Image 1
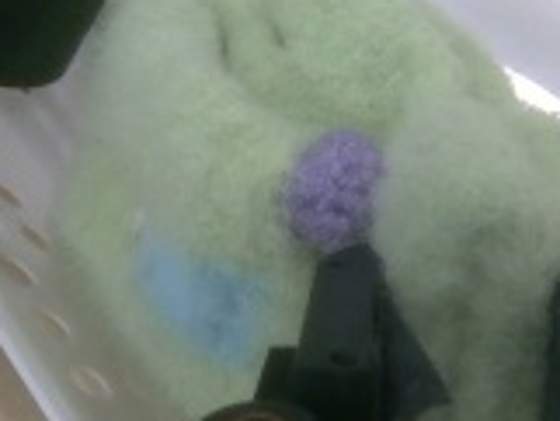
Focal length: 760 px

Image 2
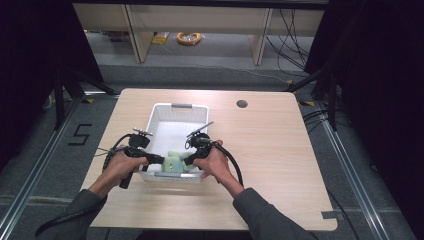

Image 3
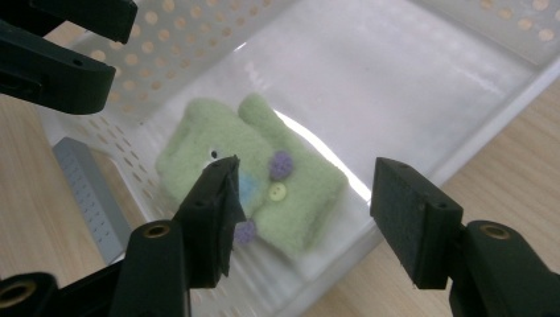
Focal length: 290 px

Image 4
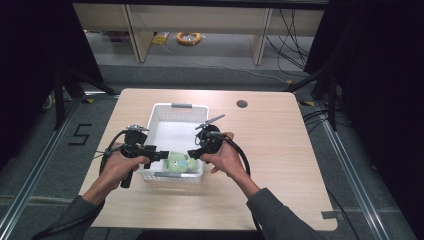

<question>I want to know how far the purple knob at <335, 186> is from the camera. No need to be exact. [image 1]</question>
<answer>91 millimeters</answer>
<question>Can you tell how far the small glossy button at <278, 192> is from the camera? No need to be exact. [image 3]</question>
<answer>170 millimeters</answer>
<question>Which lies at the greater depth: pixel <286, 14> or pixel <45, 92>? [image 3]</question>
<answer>pixel <286, 14></answer>
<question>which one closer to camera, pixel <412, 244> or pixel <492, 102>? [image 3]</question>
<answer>pixel <412, 244></answer>
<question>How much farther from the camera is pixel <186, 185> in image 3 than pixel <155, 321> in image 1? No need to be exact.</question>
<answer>64 millimeters</answer>
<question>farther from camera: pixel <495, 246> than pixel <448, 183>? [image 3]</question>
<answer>no</answer>
